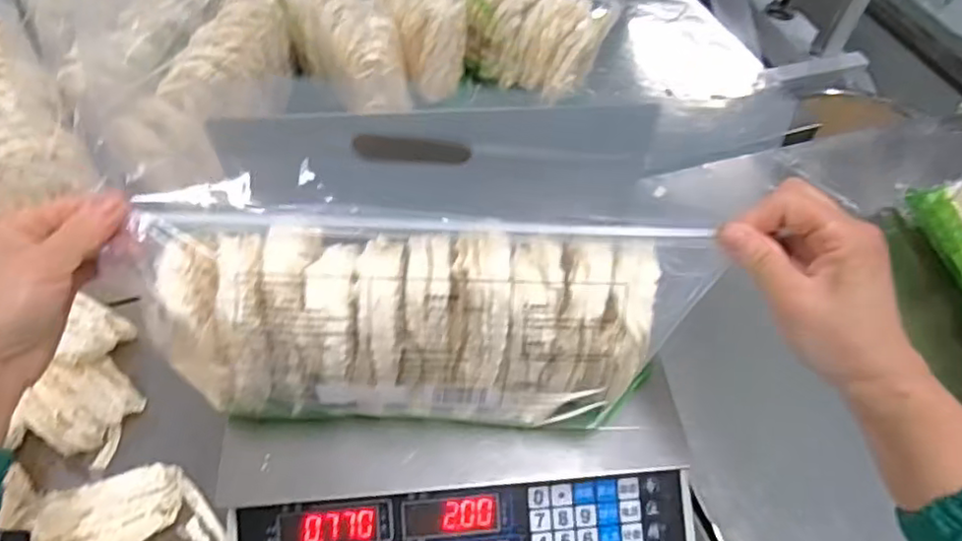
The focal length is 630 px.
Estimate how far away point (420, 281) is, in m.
0.342
